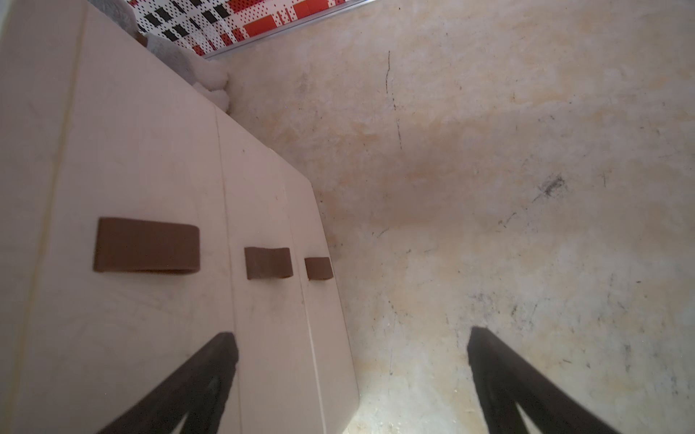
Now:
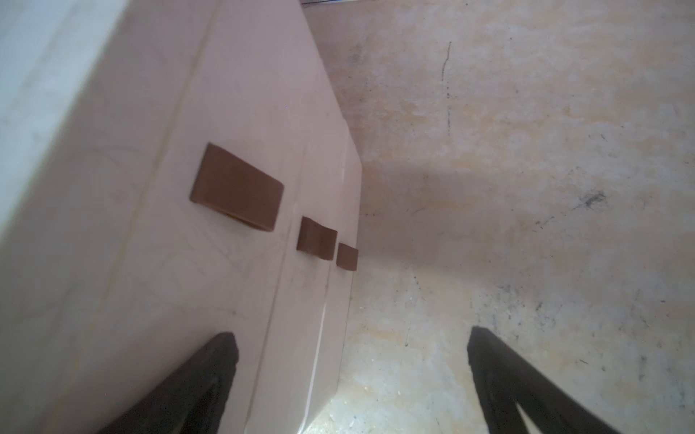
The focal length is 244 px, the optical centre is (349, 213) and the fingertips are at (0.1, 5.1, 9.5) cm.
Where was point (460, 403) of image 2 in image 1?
[452, 425]
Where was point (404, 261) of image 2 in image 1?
[377, 287]
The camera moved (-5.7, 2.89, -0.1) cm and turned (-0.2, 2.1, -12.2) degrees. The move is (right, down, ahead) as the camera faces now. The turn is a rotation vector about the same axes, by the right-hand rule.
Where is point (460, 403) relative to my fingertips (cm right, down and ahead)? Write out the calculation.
Same point in image 1: (452, 425)
Lens distortion: small
With the camera's turn undone = (452, 425) rotated by (0.2, -2.1, 12.2) degrees = (395, 437)
Parallax in x = 395 - 460 = -65 px
Pixels from centre = 395 - 349 = 46 px
Depth = (focal length * move right - pixels from centre * move ahead) / parallax = (244 * (-5.7) - 46 * (-0.1)) / (-65) = (-1390.8 - (-4.6)) / (-65) = -1386.2 / (-65) = 21.3 cm
Right of the camera ~ 9.8 cm
Down from the camera ~ 15.6 cm
Offset = (right, down, depth) - fingertips = (9.8, 15.6, 21.3) - (0.1, 5.1, 9.5) = (9.7, 10.5, 11.8) cm
Is that point where the fingertips would close? no
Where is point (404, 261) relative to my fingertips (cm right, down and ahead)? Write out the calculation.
Same point in image 1: (377, 287)
Lens distortion: small
With the camera's turn undone = (377, 287) rotated by (0.2, -2.1, 12.2) degrees = (352, 289)
Parallax in x = 352 - 404 = -52 px
Pixels from centre = 352 - 349 = 3 px
Depth = (focal length * move right - pixels from centre * move ahead) / parallax = (244 * (-5.7) - 3 * (-0.1)) / (-52) = (-1390.8 - (-0.3)) / (-52) = -1390.5 / (-52) = 26.7 cm
Right of the camera ~ 6.0 cm
Down from the camera ~ 4.9 cm
Offset = (right, down, depth) - fingertips = (6.0, 4.9, 26.7) - (0.1, 5.1, 9.5) = (5.9, -0.2, 17.2) cm
Is that point where the fingertips would close? no
